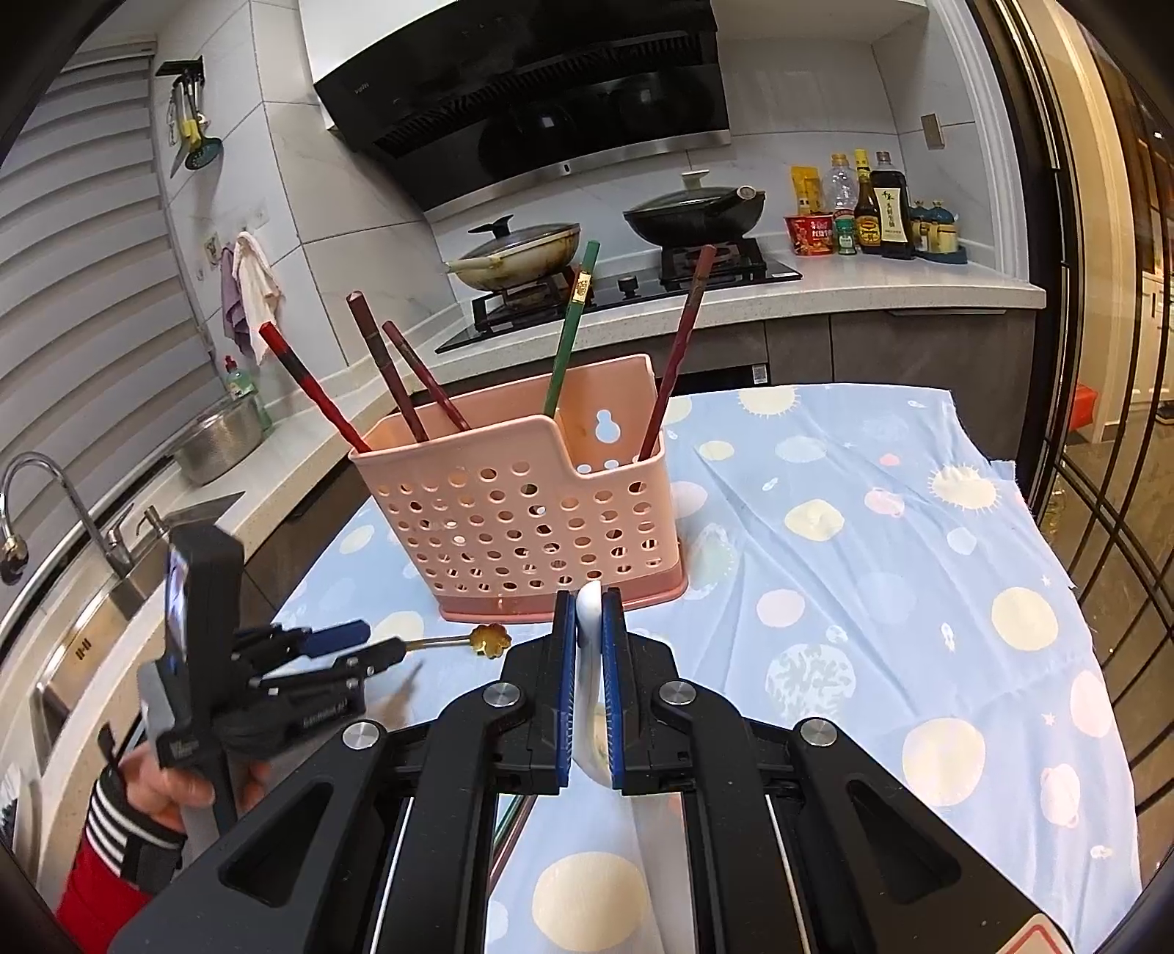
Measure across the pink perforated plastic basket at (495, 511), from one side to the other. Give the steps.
True size ~ 15.7 cm
Edge pixels: (495, 386), (546, 620)
Size in the image = sqrt((546 - 495)**2 + (620 - 386)**2) = 239 px
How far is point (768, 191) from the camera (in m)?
0.972
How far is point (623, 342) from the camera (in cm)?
72.9
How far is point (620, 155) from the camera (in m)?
0.945
